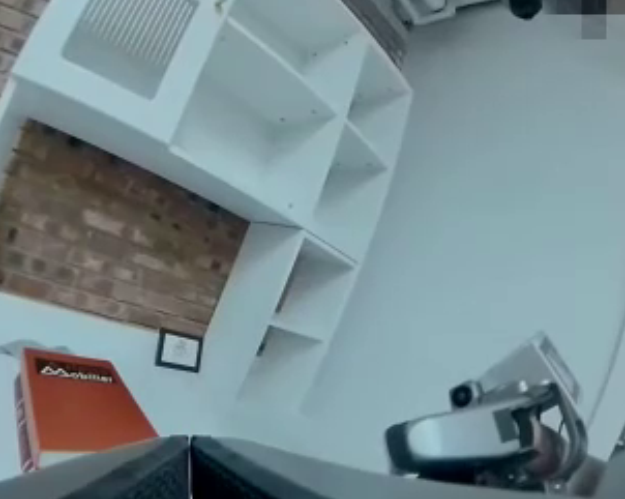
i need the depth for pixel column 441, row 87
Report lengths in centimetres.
~149.4 centimetres.
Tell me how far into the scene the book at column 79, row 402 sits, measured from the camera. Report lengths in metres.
~0.312 metres.
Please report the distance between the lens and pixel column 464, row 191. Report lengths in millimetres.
~1276 millimetres.
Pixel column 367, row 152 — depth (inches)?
~40.0 inches.
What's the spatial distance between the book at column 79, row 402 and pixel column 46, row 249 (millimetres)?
~518 millimetres.
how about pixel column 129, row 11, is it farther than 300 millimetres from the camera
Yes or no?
Yes.
